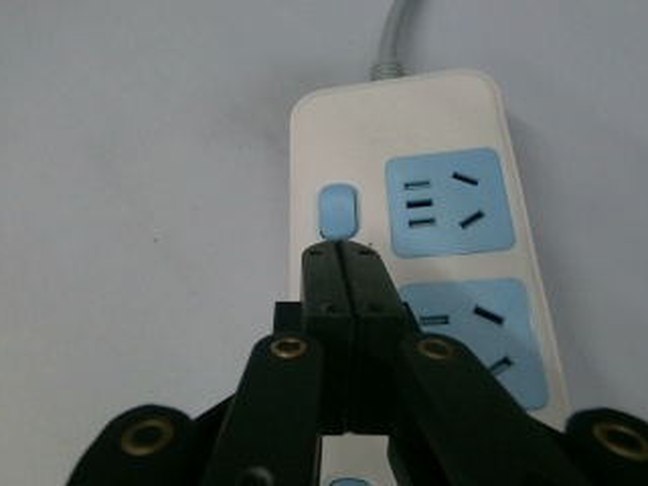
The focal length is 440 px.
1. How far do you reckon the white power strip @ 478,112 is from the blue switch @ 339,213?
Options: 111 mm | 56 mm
56 mm
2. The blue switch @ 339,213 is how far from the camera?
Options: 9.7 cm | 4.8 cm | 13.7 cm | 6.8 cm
13.7 cm
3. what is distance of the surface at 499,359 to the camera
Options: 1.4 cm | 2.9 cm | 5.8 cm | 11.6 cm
11.6 cm
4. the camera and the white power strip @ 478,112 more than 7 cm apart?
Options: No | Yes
Yes
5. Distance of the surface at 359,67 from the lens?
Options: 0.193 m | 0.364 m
0.193 m
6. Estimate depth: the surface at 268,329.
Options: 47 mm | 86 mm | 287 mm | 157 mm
157 mm
